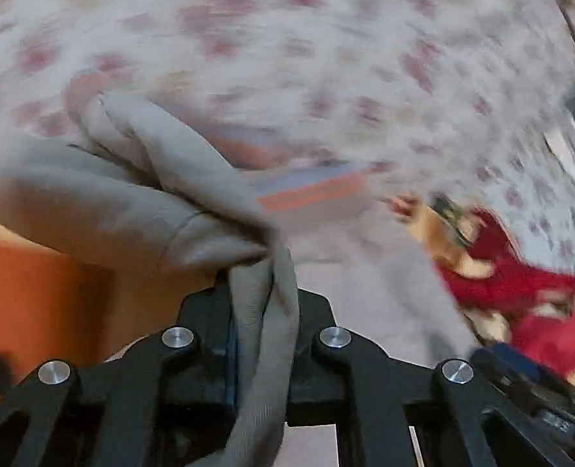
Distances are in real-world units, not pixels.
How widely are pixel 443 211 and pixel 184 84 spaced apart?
0.371 metres

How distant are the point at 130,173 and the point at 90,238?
0.024 m

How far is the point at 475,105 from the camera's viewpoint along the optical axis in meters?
0.475

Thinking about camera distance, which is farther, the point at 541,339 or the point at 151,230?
the point at 541,339

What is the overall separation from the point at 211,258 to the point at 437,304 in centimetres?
30.7

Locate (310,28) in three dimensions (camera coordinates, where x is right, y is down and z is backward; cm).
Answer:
(2.4, -18.9, -33.6)

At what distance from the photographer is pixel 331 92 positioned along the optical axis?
1.216 feet

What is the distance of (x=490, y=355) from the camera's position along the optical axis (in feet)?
0.883

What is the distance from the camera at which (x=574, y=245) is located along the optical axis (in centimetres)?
49.3

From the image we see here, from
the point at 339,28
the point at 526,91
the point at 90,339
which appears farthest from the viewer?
the point at 526,91

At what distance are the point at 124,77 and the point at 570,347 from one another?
55.2 cm

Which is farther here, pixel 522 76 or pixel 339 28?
pixel 522 76

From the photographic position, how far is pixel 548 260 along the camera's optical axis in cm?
47.5

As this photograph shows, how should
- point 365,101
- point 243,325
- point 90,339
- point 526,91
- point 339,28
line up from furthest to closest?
point 526,91 → point 365,101 → point 339,28 → point 90,339 → point 243,325

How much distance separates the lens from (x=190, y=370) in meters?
0.078

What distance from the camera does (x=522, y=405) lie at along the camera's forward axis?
0.704 ft

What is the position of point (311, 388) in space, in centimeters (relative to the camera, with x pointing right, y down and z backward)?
(0.5, 3.2, -7.8)

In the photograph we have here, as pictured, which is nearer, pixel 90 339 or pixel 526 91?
pixel 90 339

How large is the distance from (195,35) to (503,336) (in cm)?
47.8

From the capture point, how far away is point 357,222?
1.212ft

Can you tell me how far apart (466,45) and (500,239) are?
0.264 m

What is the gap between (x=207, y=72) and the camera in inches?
12.05

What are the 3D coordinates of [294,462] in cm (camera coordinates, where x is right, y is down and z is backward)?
(0.8, 15.9, -24.2)
